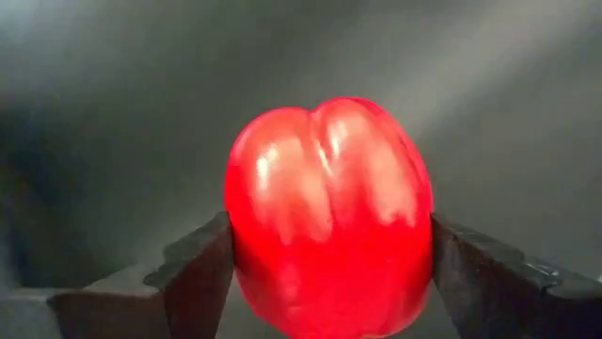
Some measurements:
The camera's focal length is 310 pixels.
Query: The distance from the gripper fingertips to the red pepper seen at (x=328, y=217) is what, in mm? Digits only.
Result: 23
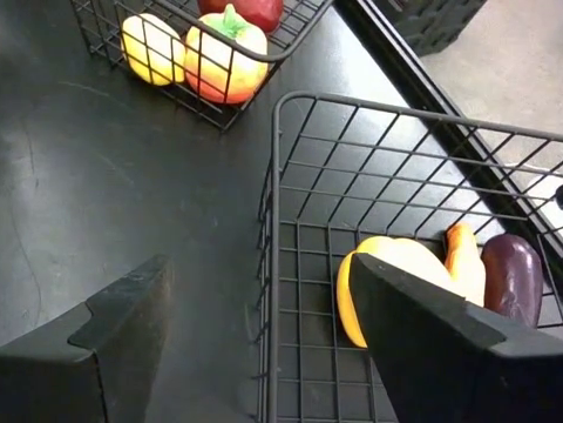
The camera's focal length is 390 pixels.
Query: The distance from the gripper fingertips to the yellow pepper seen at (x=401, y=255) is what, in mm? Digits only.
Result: 195
